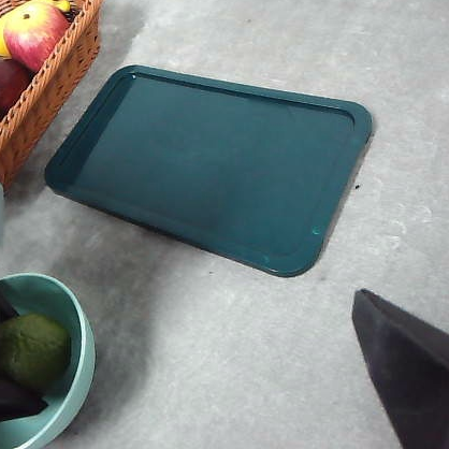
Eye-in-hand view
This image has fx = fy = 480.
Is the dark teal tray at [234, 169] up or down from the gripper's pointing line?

down

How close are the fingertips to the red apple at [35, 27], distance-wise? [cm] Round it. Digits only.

43

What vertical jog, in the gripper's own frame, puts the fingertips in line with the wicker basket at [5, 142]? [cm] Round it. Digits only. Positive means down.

4

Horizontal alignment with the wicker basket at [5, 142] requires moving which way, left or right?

left

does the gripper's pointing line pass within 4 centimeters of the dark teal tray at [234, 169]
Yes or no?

no

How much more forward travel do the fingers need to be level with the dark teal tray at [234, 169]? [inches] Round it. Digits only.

11

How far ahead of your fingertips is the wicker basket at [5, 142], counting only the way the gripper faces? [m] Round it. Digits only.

0.31

